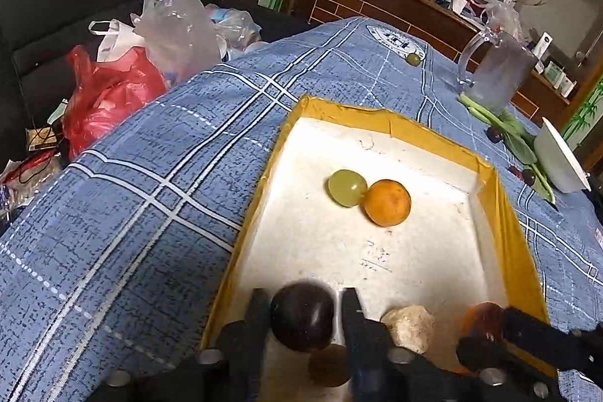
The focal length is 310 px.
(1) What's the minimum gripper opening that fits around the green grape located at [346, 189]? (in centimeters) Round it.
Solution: 3 cm
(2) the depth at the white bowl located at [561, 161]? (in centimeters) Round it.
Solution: 35 cm
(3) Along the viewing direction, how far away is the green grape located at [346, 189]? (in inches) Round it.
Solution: 8 in
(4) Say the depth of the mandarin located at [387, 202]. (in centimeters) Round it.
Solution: 19 cm
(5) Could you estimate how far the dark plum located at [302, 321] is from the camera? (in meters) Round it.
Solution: 0.13 m
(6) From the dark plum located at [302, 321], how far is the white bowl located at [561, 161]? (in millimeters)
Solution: 469 mm
